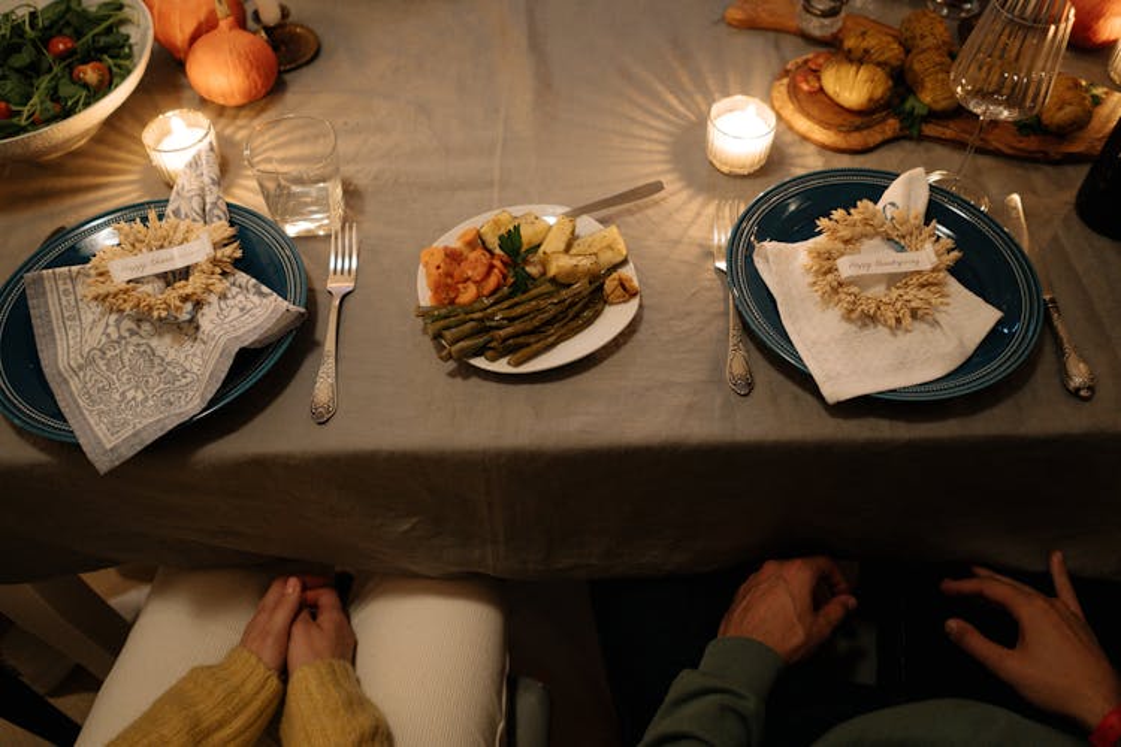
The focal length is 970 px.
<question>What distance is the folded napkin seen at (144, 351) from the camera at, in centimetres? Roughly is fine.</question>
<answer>The camera is 79 centimetres from the folded napkin seen at (144, 351).</answer>
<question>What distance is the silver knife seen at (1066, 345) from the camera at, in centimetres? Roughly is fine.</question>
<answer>The camera is 80 centimetres from the silver knife seen at (1066, 345).</answer>
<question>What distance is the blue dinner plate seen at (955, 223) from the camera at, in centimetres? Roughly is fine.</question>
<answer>The camera is 87 centimetres from the blue dinner plate seen at (955, 223).</answer>
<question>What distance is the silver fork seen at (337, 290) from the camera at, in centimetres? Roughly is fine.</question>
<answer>The camera is 85 centimetres from the silver fork seen at (337, 290).</answer>
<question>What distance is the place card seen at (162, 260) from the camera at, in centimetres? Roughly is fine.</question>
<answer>The camera is 81 centimetres from the place card seen at (162, 260).</answer>
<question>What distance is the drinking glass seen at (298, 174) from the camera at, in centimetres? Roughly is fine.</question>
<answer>The camera is 89 centimetres from the drinking glass seen at (298, 174).</answer>
